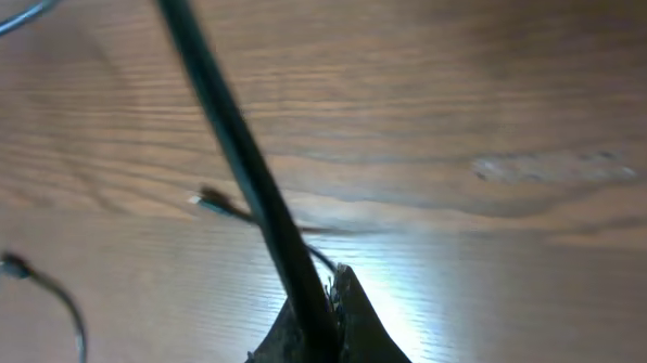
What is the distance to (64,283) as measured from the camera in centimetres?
33.7

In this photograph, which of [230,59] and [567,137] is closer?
[567,137]

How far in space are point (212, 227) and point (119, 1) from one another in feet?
0.657

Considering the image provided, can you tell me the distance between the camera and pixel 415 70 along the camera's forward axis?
22.3 centimetres

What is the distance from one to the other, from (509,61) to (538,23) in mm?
25

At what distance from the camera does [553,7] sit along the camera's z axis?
0.198m

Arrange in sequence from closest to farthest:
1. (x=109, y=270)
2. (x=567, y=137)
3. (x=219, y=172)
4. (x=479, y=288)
(x=567, y=137) → (x=479, y=288) → (x=219, y=172) → (x=109, y=270)

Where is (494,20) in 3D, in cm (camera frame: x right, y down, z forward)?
(10.1, -9.6, 20.7)

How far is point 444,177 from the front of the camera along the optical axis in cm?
22.5

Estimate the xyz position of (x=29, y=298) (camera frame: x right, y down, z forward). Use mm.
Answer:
(-302, 121, 355)

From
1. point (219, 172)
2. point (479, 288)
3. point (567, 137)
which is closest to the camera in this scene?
point (567, 137)

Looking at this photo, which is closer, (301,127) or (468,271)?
(468,271)

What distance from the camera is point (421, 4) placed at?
0.217 metres

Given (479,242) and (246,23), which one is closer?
(479,242)

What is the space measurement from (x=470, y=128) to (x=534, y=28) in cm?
6.5

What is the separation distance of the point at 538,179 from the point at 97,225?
0.353m

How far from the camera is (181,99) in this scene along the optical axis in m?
0.275

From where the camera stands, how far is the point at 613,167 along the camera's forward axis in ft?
0.650

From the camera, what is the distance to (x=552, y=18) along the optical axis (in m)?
0.198

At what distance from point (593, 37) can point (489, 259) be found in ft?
0.457

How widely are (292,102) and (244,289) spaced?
0.150 meters

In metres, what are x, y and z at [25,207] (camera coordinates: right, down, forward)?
(-0.296, 0.026, 0.341)

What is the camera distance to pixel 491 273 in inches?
8.80
